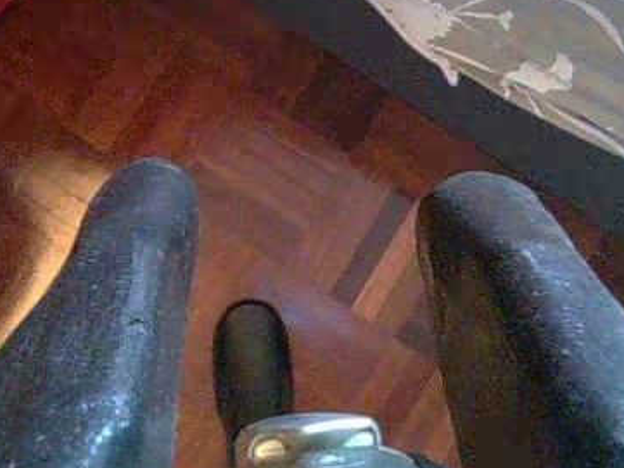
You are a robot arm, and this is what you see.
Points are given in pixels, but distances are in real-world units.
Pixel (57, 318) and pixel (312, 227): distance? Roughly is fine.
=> 60 centimeters.
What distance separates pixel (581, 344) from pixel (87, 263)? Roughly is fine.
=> 5 centimeters.
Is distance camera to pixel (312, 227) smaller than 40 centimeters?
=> No.
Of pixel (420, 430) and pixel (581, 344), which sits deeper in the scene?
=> Pixel (420, 430).
